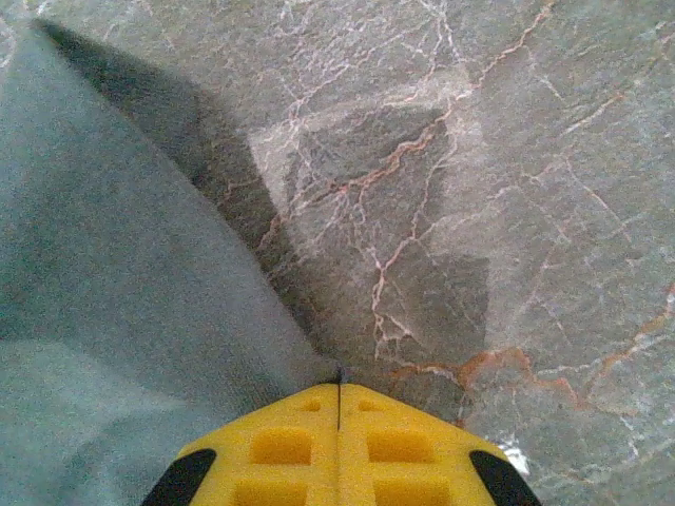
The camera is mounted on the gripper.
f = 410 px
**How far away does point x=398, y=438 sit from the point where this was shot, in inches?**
Depth: 2.8 inches.

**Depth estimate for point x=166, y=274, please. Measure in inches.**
About 3.5 inches from the camera.

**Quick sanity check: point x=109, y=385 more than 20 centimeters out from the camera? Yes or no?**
no

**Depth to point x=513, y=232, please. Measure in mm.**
86 millimeters.

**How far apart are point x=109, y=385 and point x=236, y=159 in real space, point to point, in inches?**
Best guess: 2.4 inches.

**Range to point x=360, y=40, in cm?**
Depth: 8.1 centimeters.

